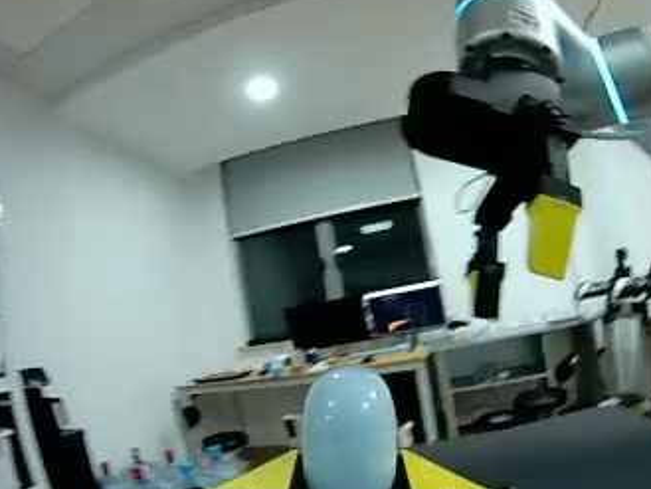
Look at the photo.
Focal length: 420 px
Input: Work out how far the case at (349, 452) is from the camera's viewpoint. Use m.
Output: 0.08 metres.
Input: How much distance separates the camera from the spot at (378, 127)? Use m.
Output: 3.25 metres.
Input: Depth to the spot at (303, 161), please. Use m.
Output: 3.37 metres.
